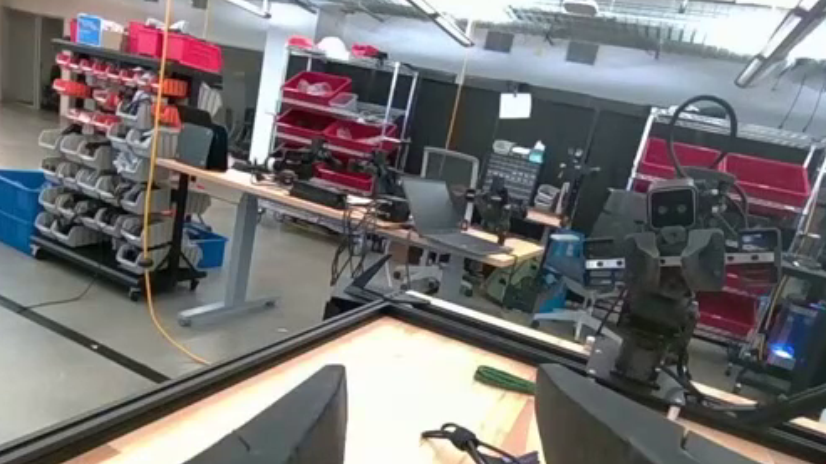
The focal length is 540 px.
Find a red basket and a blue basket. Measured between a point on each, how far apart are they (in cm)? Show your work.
Red basket: at (337, 82), depth ≈ 509.3 cm
Blue basket: at (10, 186), depth ≈ 334.0 cm
Difference across the image ≈ 227.5 cm
Depth difference = 509.3 − 334.0 = 175.3 cm
Total distance = √(difference across the image² + depth difference²) = √(227.5² + 175.3²) = 287.2 cm
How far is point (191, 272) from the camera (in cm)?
339.9
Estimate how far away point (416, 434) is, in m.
0.517
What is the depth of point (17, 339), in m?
2.325
